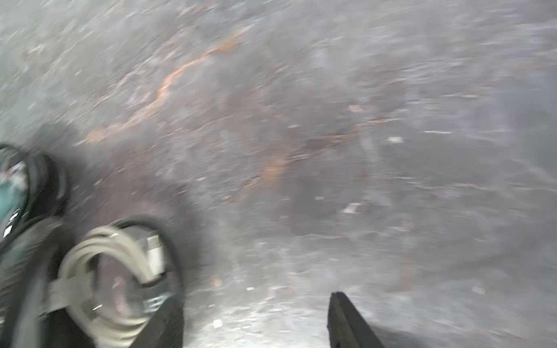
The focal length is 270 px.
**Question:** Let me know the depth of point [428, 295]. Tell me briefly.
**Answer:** From the viewpoint of this photo, point [428, 295] is 162 mm away.

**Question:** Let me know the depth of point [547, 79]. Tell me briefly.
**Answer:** From the viewpoint of this photo, point [547, 79] is 163 mm away.

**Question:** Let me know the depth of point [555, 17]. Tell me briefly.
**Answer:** From the viewpoint of this photo, point [555, 17] is 166 mm away.

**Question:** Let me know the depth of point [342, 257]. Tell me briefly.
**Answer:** From the viewpoint of this photo, point [342, 257] is 173 mm away.

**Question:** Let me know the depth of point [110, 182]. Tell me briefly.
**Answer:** From the viewpoint of this photo, point [110, 182] is 214 mm away.

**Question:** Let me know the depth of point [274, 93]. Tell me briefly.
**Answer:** From the viewpoint of this photo, point [274, 93] is 194 mm away.

